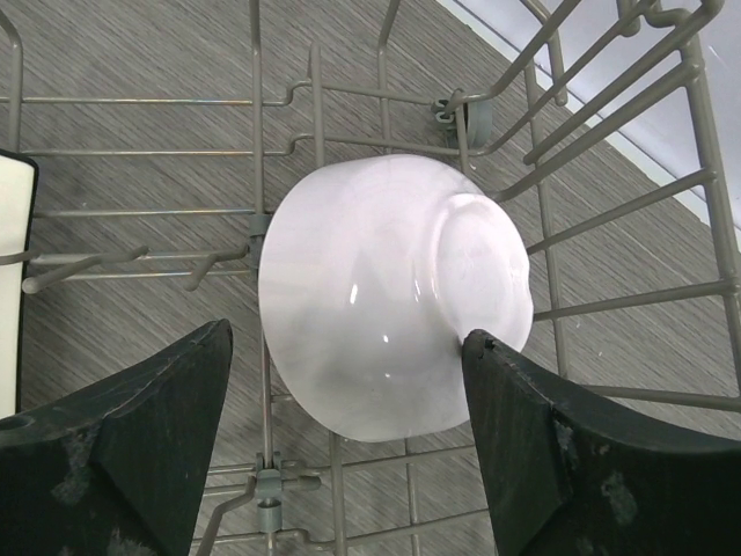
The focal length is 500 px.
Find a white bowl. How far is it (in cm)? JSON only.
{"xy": [393, 271], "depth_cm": 15.0}
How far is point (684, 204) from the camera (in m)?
0.310
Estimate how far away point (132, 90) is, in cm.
26.1
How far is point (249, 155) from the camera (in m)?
0.267
